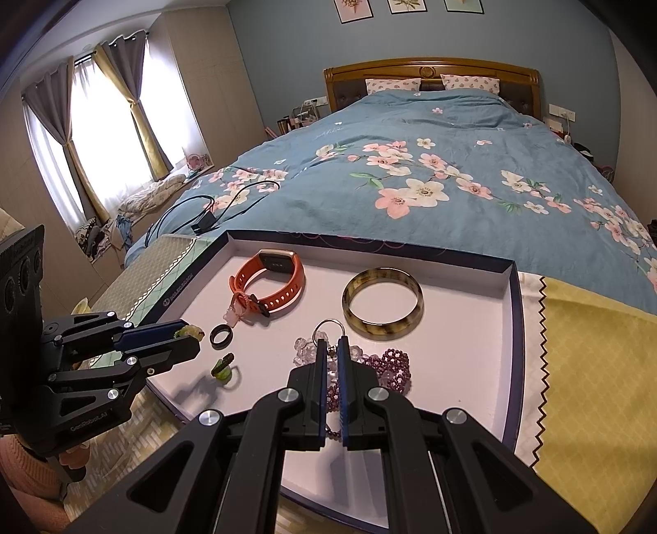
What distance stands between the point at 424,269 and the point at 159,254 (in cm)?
41.1

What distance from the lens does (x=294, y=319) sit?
201mm

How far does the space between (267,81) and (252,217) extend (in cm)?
255.9

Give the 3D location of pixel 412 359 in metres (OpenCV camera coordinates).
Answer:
(0.055, 0.050, 0.156)

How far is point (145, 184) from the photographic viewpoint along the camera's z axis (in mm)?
1834

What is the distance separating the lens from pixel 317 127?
3.931 feet

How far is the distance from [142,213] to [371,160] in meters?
1.985

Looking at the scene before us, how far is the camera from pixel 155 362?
122 millimetres

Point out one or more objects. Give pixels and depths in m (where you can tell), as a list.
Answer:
- silver key ring (329, 329)
- brown-and-cream mottled bangle (383, 302)
- small green bead (225, 372): 0.171 m
- plain black ring (221, 336)
- blue floral duvet (411, 173): 0.481 m

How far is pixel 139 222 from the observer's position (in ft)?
5.225

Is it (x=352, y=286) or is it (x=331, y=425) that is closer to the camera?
(x=331, y=425)

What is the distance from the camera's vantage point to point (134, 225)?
5.102ft

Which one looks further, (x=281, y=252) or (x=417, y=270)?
(x=281, y=252)

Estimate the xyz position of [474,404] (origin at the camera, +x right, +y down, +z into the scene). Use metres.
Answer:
(0.088, 0.073, 0.123)

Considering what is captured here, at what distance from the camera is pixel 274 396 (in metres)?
0.078

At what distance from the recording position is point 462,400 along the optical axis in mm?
127

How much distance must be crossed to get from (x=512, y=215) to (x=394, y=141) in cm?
43.0

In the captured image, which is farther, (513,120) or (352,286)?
(513,120)
